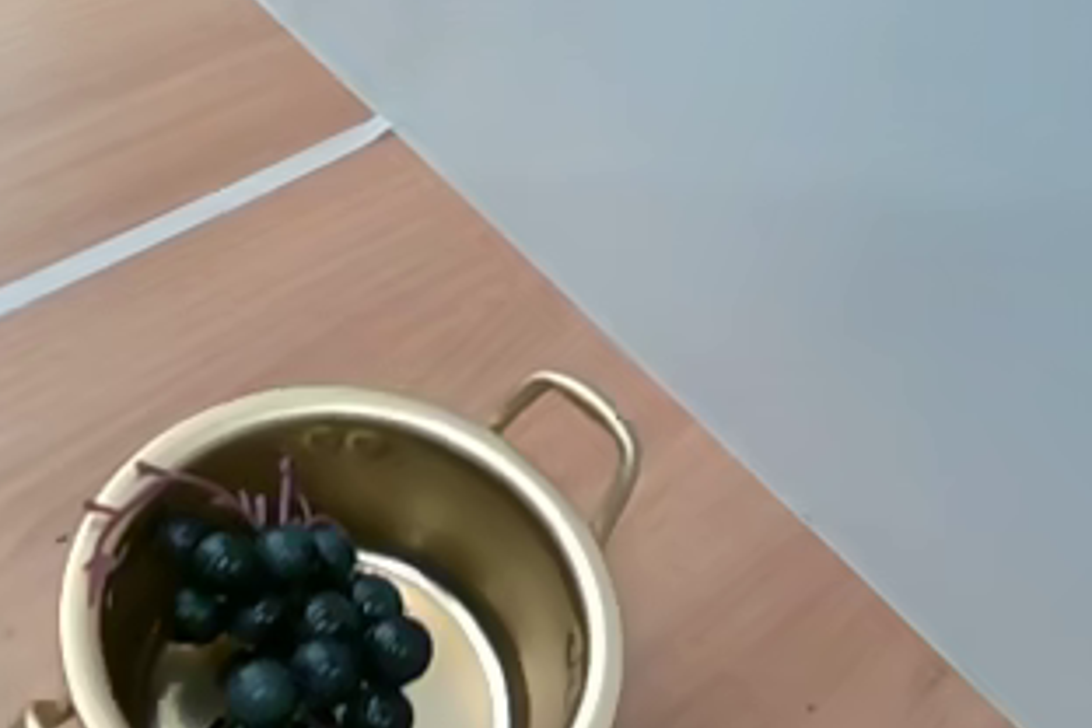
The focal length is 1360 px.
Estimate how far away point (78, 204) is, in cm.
56.7
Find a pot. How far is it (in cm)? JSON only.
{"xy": [491, 554], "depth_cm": 45.8}
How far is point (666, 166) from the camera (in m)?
0.51
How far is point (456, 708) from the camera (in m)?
0.45
